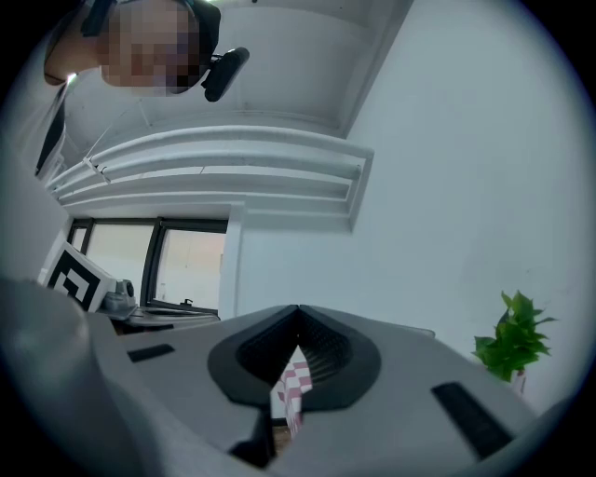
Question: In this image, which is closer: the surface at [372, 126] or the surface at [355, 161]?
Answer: surface at [372, 126]

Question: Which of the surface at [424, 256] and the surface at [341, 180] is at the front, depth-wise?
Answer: surface at [424, 256]

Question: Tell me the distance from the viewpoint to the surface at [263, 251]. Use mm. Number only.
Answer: 878

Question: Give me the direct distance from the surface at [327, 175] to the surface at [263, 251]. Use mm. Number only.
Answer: 678

